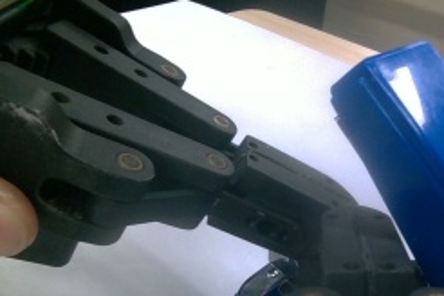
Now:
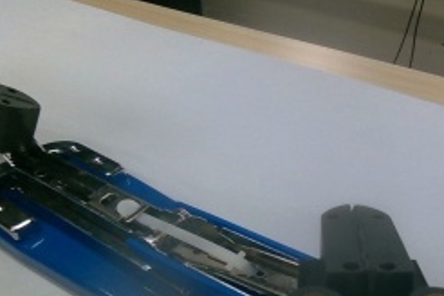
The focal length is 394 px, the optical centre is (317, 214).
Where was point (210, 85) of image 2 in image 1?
hidden
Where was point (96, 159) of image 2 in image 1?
hidden
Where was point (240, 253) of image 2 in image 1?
out of view
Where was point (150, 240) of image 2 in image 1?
out of view
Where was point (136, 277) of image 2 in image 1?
out of view
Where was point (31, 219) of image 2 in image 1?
out of view
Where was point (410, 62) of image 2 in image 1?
out of view
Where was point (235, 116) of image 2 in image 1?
out of view
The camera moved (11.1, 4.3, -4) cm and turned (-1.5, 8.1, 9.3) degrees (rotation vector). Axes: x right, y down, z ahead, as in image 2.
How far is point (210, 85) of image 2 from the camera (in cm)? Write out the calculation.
Same point in image 1: hidden, so can't triangulate
Estimated depth ≈ 28.3 cm
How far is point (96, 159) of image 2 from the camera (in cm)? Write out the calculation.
Same point in image 1: hidden, so can't triangulate
Estimated depth ≈ 18.7 cm
